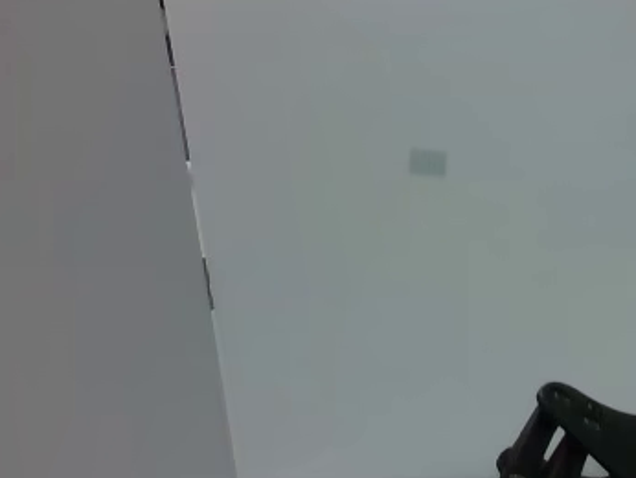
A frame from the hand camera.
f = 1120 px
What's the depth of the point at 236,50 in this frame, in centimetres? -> 94.1 cm
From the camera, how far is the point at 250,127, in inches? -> 37.1 in
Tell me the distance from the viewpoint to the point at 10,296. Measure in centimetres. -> 70.0 cm
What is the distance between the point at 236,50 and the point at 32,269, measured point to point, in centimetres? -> 30.0 cm
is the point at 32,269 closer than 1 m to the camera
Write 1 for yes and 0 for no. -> 1
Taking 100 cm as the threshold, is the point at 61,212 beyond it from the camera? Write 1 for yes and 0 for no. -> 0
